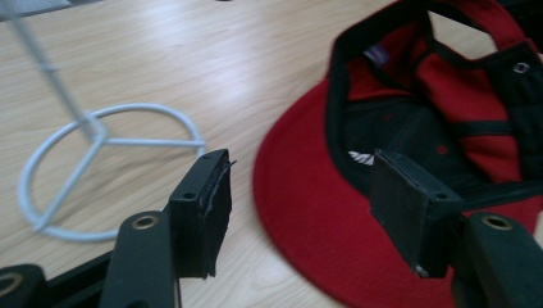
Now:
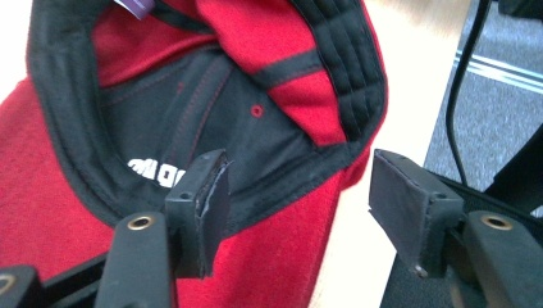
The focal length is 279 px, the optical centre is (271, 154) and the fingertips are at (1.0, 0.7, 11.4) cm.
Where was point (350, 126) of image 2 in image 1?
[535, 175]
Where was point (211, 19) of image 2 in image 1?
[428, 82]
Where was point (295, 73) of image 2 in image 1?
[485, 132]
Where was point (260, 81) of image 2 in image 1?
[453, 130]
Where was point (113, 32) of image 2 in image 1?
[350, 70]
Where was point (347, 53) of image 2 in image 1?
[541, 129]
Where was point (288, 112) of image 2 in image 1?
[471, 156]
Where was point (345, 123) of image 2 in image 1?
[526, 173]
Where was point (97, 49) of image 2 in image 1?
[349, 78]
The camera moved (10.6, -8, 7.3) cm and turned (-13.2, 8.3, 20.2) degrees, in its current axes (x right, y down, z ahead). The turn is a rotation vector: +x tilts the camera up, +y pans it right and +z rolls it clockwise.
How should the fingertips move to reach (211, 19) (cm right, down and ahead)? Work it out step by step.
In image 1: (428, 82)
Lens distortion: small
Corrected for the turn = (428, 82) rotated by (13.2, -8.3, -20.2) degrees = (346, -31)
Disparity in x = 346 - 211 = 135 px
Pixels from centre = 346 - 271 = 75 px
Depth = (focal length * move right - pixels from centre * move ahead) / disparity = (279 * 10.6 - 75 * 7.3) / 135 = (2957.4 - 547.5) / 135 = 2409.9 / 135 = 17.9 cm
Right of the camera = (x - centre x) * depth / focal length = (211 - 271) * 17.9 / 279 = -3.8 cm
Down from the camera = (y - centre y) * depth / focal length = (19 - 154) * 17.9 / 279 = -8.7 cm
From the fingertips = (right, down, depth) - fingertips = (-3.8, -8.7, 17.9) - (1.0, 0.7, 11.4) = (-4.8, -9.4, 6.5) cm
Is that point where the fingertips would close? no
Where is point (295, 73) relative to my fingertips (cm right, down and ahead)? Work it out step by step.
In image 1: (485, 132)
Lens distortion: small
Corrected for the turn = (485, 132) rotated by (13.2, -8.3, -20.2) degrees = (409, 5)
Disparity in x = 409 - 295 = 114 px
Pixels from centre = 409 - 271 = 138 px
Depth = (focal length * move right - pixels from centre * move ahead) / disparity = (279 * 10.6 - 138 * 7.3) / 114 = (2957.4 - 1007.4) / 114 = 1950 / 114 = 17.1 cm
Right of the camera = (x - centre x) * depth / focal length = (295 - 271) * 17.1 / 279 = 1.5 cm
Down from the camera = (y - centre y) * depth / focal length = (73 - 154) * 17.1 / 279 = -5.0 cm
From the fingertips = (right, down, depth) - fingertips = (1.5, -5.0, 17.1) - (1.0, 0.7, 11.4) = (0.5, -5.7, 5.7) cm
Is that point where the fingertips would close? no
